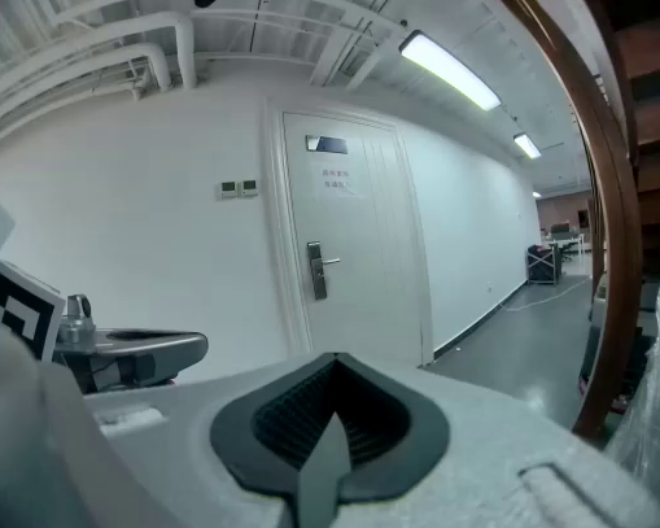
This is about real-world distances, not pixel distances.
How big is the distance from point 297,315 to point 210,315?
1.463ft

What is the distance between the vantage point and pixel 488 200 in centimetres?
190.0

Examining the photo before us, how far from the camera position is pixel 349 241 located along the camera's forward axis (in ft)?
3.896

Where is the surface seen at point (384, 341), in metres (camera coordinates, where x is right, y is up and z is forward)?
(0.371, -0.539, 1.281)

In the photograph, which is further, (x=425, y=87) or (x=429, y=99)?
(x=429, y=99)

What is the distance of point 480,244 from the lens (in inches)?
70.04

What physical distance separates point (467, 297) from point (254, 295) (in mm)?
1859

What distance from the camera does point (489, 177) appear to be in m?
1.966

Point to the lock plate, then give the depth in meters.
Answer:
(315,271), 1.100 meters

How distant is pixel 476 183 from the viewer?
1.807m

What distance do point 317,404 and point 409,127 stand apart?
1956 mm

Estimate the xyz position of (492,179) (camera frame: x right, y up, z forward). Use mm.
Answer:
(2138, 1097, 1997)

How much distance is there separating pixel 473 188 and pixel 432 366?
1.867 metres

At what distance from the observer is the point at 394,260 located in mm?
1317

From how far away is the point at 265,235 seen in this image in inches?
39.10

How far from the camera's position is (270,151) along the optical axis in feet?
3.247

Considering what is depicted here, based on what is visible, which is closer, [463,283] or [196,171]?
[196,171]

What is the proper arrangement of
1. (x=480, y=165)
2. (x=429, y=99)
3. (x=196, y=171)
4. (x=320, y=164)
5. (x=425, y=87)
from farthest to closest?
(x=480, y=165), (x=429, y=99), (x=425, y=87), (x=320, y=164), (x=196, y=171)
